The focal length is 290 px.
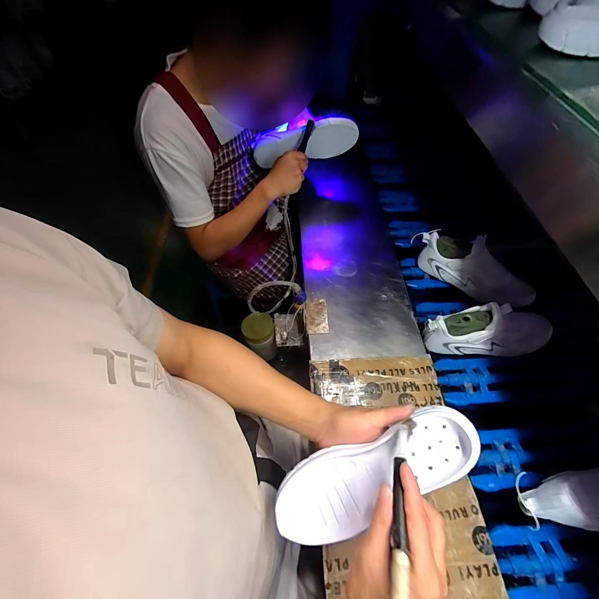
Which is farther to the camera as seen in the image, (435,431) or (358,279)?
(358,279)

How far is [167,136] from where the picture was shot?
550 mm

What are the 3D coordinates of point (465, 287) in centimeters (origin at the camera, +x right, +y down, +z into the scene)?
(39.1, -2.9, 67.2)

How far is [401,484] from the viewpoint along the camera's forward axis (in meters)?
0.290

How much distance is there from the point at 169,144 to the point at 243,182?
263 millimetres

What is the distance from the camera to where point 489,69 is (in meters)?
0.661

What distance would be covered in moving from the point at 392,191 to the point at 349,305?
445mm

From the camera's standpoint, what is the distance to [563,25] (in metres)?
0.433

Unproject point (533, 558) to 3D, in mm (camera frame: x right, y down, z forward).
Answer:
(355, 394, 433)

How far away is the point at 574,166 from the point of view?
563 mm

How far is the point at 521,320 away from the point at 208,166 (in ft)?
2.419

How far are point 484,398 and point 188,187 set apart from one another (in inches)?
29.25

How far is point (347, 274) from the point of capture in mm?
700

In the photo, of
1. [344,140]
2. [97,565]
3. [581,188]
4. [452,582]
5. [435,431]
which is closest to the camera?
[97,565]

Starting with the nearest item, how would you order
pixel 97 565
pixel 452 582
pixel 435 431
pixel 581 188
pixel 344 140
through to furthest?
pixel 97 565 < pixel 435 431 < pixel 452 582 < pixel 581 188 < pixel 344 140

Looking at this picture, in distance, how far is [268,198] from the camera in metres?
0.611

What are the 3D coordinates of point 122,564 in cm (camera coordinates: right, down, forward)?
(-13.8, 20.7, 22.3)

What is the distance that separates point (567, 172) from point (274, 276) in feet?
2.367

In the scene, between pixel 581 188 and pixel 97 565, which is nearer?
pixel 97 565

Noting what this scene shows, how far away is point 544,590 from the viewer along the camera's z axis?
0.420 m

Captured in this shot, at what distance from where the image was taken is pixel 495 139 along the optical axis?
67.7 cm

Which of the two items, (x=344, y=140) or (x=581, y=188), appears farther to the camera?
(x=344, y=140)

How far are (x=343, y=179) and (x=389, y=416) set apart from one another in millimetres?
671
